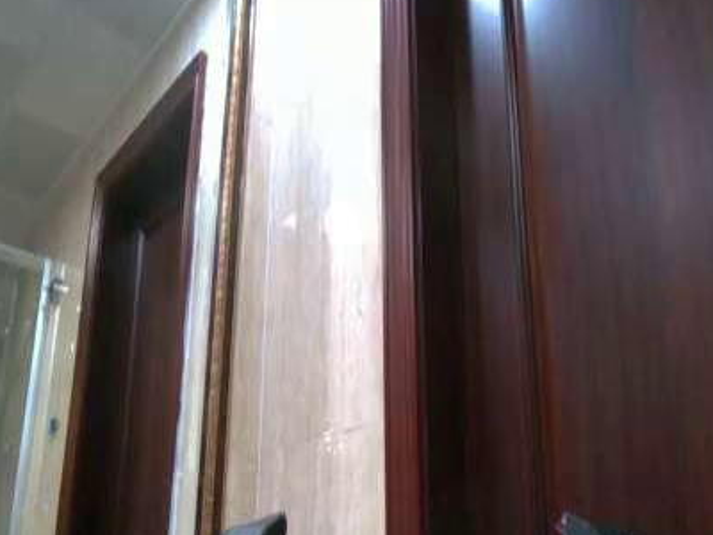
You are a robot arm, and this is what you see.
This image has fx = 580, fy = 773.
From where this photo was taken, how far away is the surface at 148,75?
6.7 feet.
What's the camera's distance to the surface at 309,102?
4.3 feet.
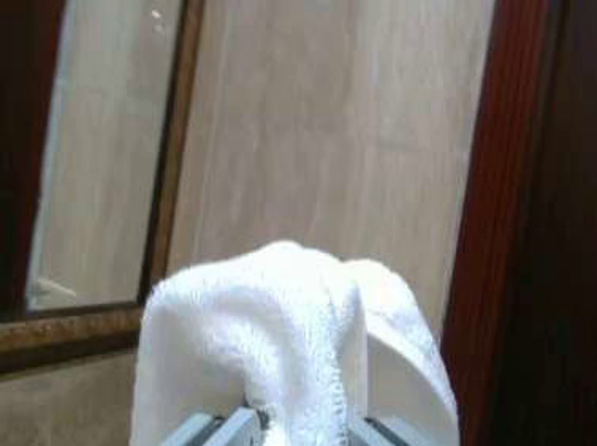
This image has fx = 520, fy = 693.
From where this photo was taken, how far away is the surface at 596,372?
2.3 feet.
What's the camera's distance to the surface at 195,127?
2.6 feet.
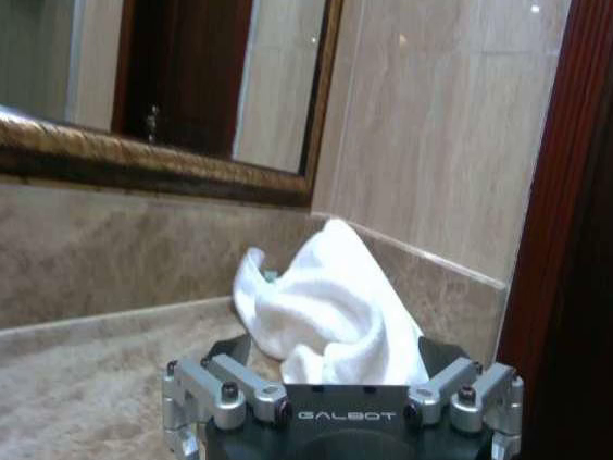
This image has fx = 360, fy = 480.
From where this photo was taken, how far away is the surface at 587,14?
1.6 feet.
What's the camera's distance to the surface at 585,1?
1.6 feet.
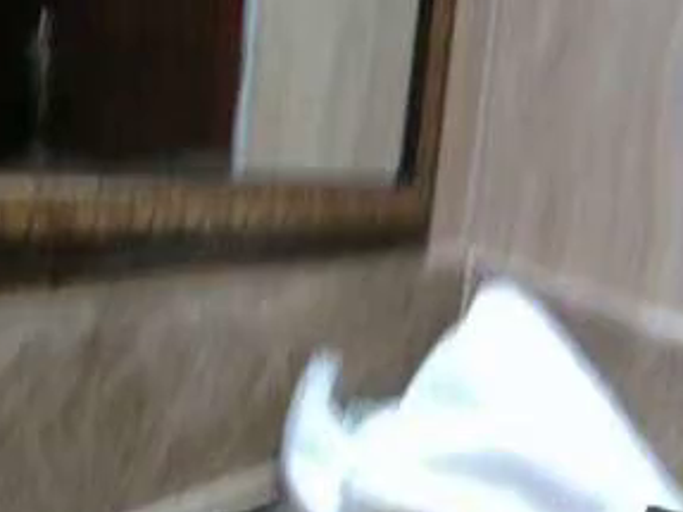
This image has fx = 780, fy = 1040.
From where this photo was taken, how far away is the surface at 32,27?
4.8 feet.
What's the camera's distance to the surface at 308,196?
1.9 feet.
